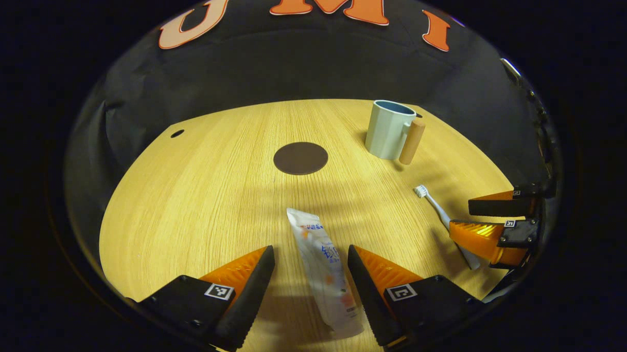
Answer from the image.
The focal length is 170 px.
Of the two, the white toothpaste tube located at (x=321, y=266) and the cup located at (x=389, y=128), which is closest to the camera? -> white toothpaste tube
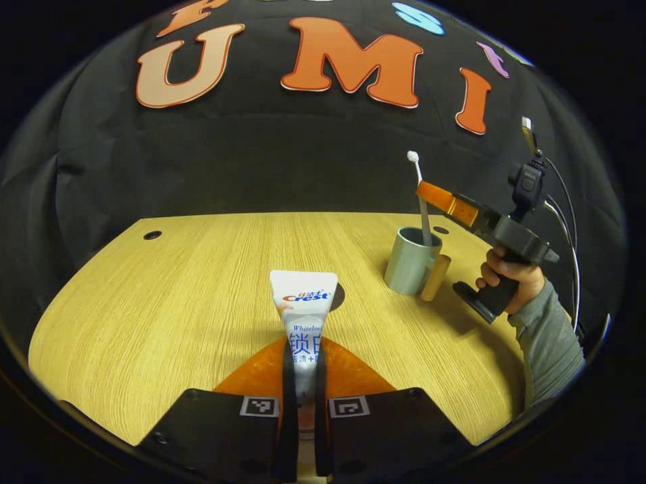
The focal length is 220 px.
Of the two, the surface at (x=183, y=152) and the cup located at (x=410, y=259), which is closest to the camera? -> cup located at (x=410, y=259)
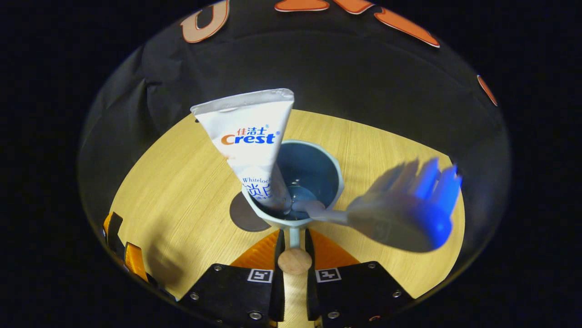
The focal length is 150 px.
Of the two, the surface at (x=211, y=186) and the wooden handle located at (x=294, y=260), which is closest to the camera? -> wooden handle located at (x=294, y=260)
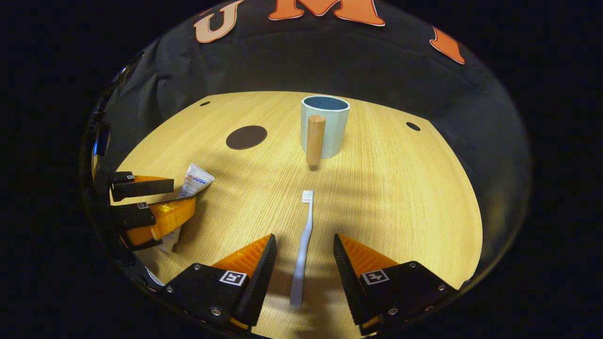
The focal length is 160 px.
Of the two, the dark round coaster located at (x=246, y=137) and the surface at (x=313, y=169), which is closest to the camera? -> surface at (x=313, y=169)
